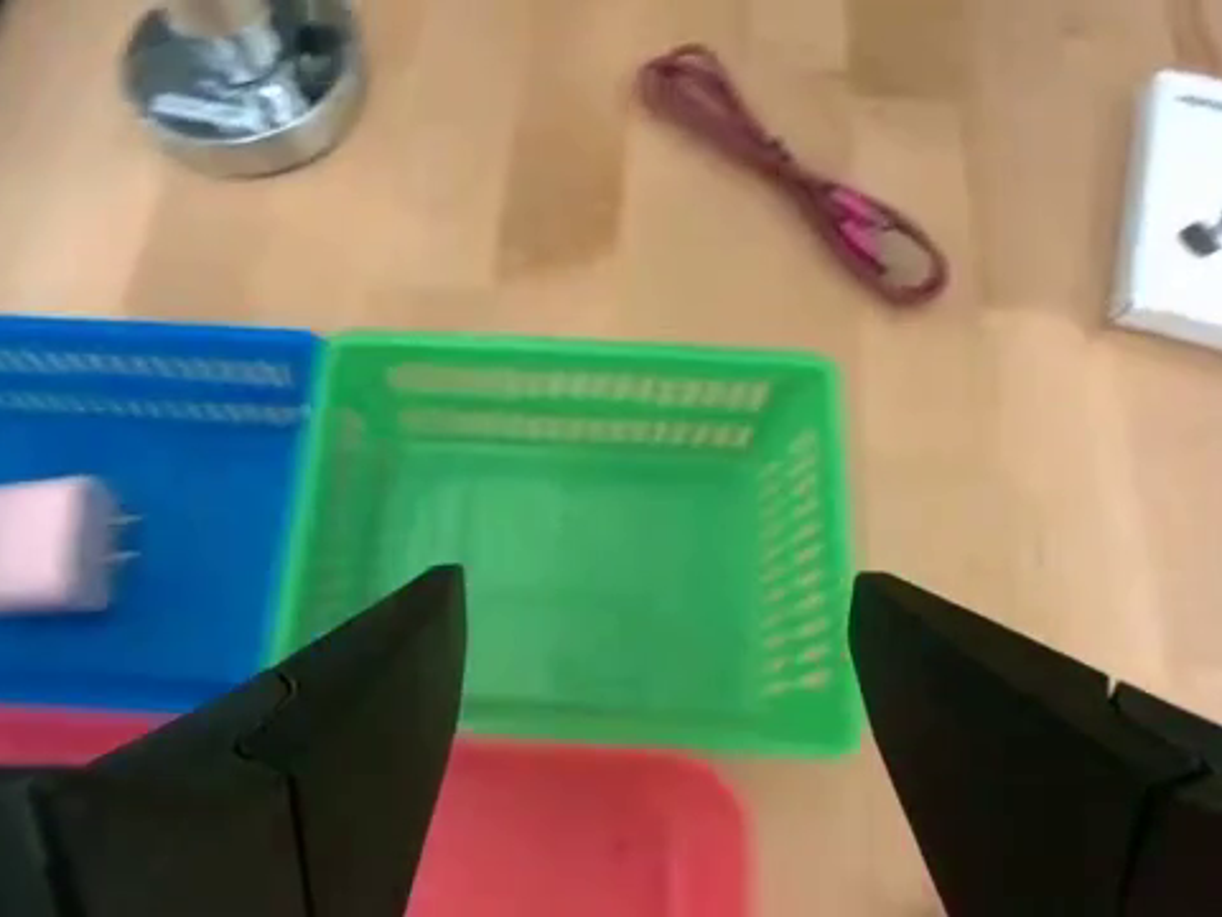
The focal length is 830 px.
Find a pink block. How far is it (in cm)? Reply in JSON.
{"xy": [24, 551], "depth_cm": 24.7}
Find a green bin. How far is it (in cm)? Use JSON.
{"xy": [568, 533], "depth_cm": 27.9}
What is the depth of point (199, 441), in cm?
28.7
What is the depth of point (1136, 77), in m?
0.35
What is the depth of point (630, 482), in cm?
28.6
